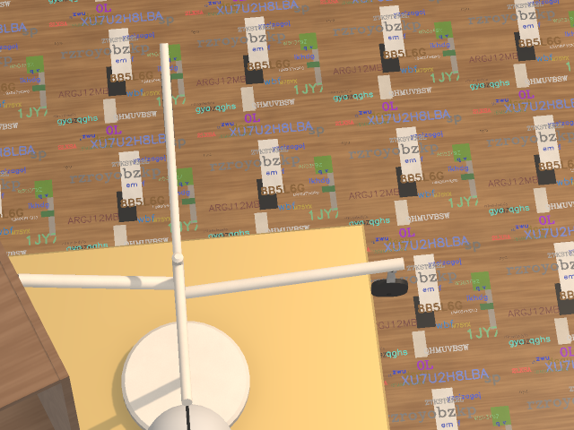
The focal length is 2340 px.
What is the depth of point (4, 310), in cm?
147.6
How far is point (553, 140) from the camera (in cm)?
296.8
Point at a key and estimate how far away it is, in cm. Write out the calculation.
Location: (389, 286)
Endpoints: (371, 285), (407, 282)
Span in pixels = √((407 − 371)² + (285 − 282)²) = 36 px
True span ≈ 2.7 cm
Distance = focal length × true span / span in pixels = 2340 × 2.7 / 36 = 175.5 cm
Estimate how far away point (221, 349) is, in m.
1.934
